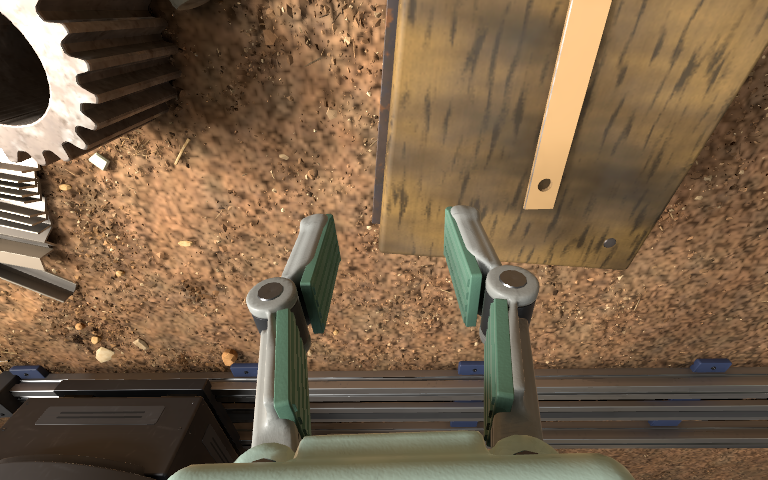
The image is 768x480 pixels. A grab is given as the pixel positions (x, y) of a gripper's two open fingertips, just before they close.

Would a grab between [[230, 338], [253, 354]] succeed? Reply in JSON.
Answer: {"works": false, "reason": "misses"}

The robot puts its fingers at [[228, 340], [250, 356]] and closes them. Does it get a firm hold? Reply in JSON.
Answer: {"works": false, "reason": "misses"}

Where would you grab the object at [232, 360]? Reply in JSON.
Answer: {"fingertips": [[219, 349], [243, 356]]}

